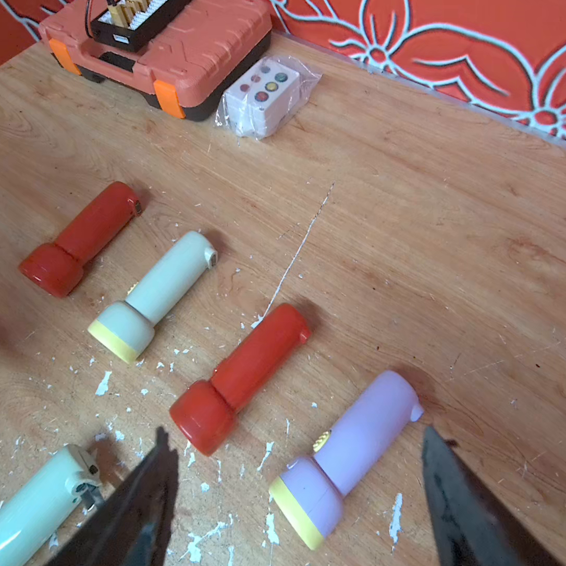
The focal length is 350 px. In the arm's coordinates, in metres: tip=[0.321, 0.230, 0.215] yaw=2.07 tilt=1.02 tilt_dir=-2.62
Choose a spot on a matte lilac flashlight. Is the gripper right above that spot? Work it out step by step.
Matte lilac flashlight: at (310, 490)
Where the gripper would land: (308, 479)
Error right in the image ≈ 0.001 m
Error up in the image ≈ -0.006 m
Image right, in the arm's axes = (cos(yaw), sin(yaw)) = (cos(2.07), sin(2.07)) = (-0.479, 0.878)
Image up, in the arm's axes = (-sin(yaw), cos(yaw)) = (-0.878, -0.479)
Move = error right × image right + error up × image up = 0.001 × (-0.479, 0.878) + (-0.006) × (-0.878, -0.479) = (0.005, 0.004) m
Target = tip + move = (0.321, 0.230) + (0.005, 0.004) = (0.326, 0.234) m
Length of the move = √(0.005² + 0.004²) = 0.006 m
Lined up (within 0.02 m)? 0.006 < 0.02, so yes
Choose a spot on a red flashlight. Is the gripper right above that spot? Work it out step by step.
Red flashlight: at (53, 266)
Where the gripper would land: (308, 479)
Error right in the image ≈ -0.233 m
Error up in the image ≈ 0.155 m
Image right, in the arm's axes = (cos(yaw), sin(yaw)) = (cos(2.07), sin(2.07)) = (-0.479, 0.878)
Image up, in the arm's axes = (-sin(yaw), cos(yaw)) = (-0.878, -0.479)
Move = error right × image right + error up × image up = -0.233 × (-0.479, 0.878) + 0.155 × (-0.878, -0.479) = (-0.024, -0.279) m
Target = tip + move = (0.321, 0.230) + (-0.024, -0.279) = (0.297, -0.049) m
Length of the move = √((-0.024)² + (-0.279)²) = 0.280 m
Lined up (within 0.02 m)? 0.280 ≥ 0.02, so no
